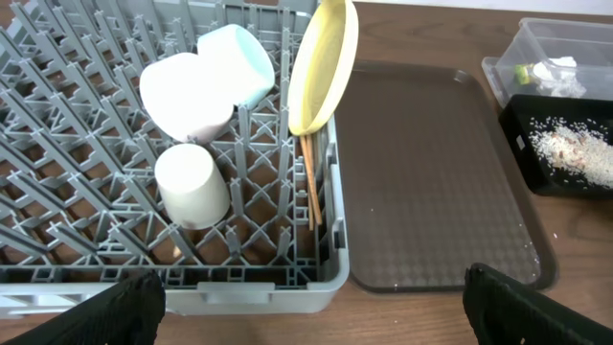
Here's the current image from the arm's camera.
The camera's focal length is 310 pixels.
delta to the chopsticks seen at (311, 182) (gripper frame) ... right by 0.3 cm, down by 12.0 cm, forward by 29.2 cm
